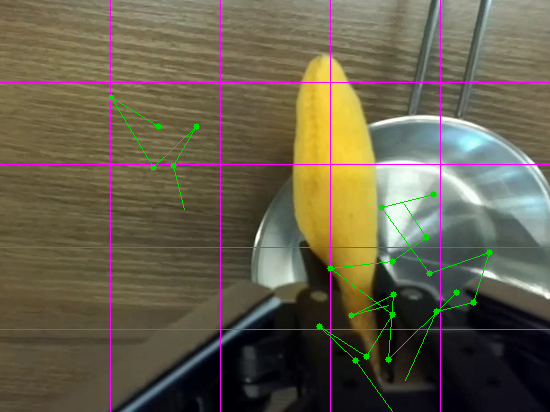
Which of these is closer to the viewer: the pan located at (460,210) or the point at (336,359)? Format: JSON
{"result": "point at (336,359)"}
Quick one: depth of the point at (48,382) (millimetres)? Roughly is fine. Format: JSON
{"result_mm": 263}
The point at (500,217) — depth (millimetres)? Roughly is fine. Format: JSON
{"result_mm": 227}
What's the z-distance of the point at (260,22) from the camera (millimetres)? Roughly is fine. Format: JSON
{"result_mm": 219}
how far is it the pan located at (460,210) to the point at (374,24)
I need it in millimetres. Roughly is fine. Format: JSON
{"result_mm": 93}
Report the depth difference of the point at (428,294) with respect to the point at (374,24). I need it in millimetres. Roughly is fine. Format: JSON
{"result_mm": -90}
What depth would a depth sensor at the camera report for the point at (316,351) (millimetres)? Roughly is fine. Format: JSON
{"result_mm": 101}
